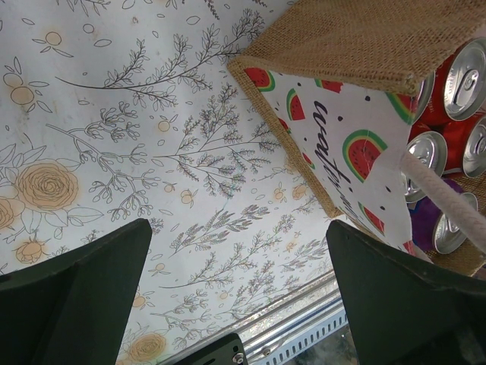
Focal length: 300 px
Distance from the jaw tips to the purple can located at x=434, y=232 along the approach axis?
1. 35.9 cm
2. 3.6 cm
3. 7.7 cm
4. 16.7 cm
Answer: 2
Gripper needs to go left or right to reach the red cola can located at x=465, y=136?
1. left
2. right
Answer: 2
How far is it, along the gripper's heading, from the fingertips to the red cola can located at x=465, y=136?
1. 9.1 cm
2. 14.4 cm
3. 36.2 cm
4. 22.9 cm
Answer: 1
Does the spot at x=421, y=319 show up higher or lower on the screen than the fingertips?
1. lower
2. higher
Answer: 1
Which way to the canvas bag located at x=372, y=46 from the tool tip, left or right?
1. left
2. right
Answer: 2
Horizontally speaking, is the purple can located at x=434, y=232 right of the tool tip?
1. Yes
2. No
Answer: 1
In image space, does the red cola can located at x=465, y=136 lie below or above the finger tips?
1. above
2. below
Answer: 1
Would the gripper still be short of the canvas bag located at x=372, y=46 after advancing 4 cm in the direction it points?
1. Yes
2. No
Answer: 1
